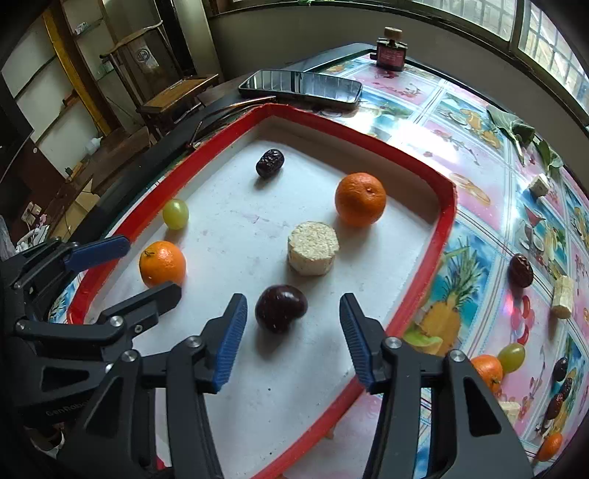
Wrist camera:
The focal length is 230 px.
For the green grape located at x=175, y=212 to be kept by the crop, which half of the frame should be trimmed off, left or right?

right

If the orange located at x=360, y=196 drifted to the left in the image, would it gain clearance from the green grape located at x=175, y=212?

no

